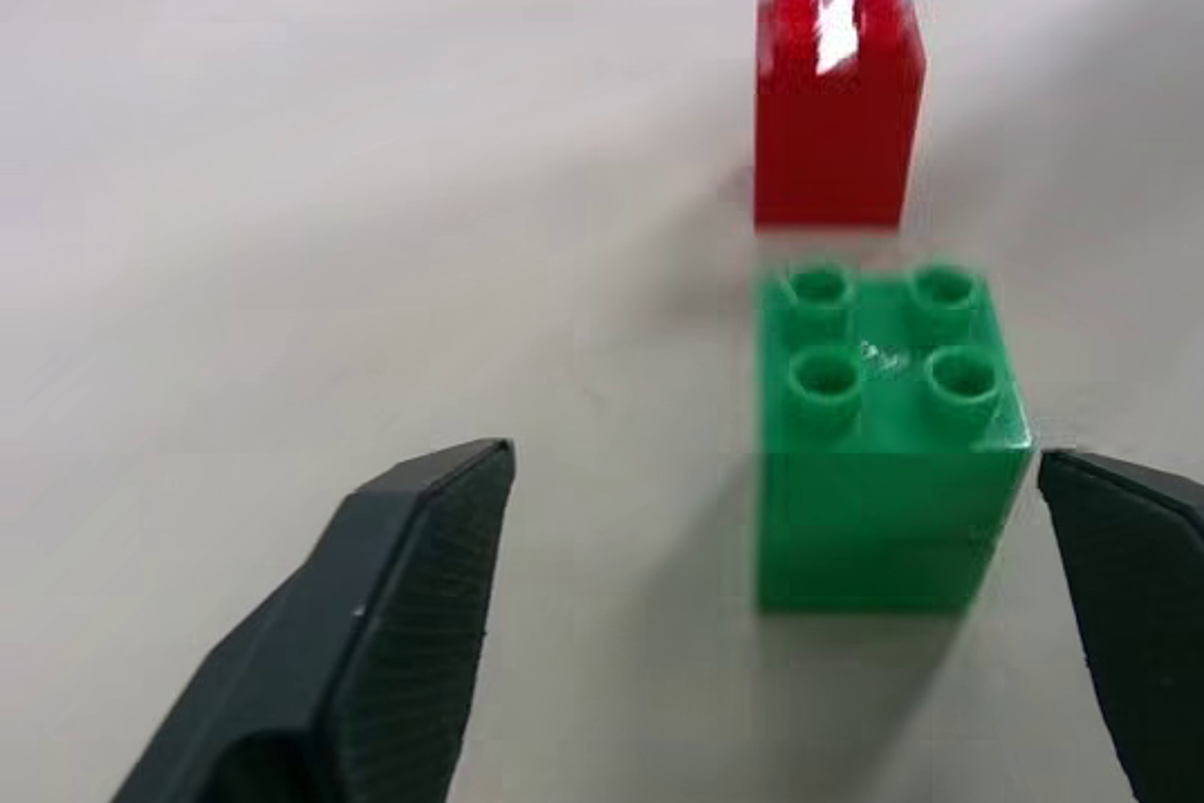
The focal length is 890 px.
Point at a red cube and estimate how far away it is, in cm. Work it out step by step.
Pixel: (835, 104)
Opposite edges: (754, 103), (920, 103)
Apparent size = 920 - 754 = 166 px
True size ≈ 3.5 cm
Distance from the camera = focal length · true size / apparent size = 890 · 3.5 / 166 = 18.8 cm
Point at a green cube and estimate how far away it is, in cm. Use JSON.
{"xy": [886, 429], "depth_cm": 11.2}
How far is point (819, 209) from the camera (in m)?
0.20
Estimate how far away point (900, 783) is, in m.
0.11
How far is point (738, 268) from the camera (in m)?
0.20
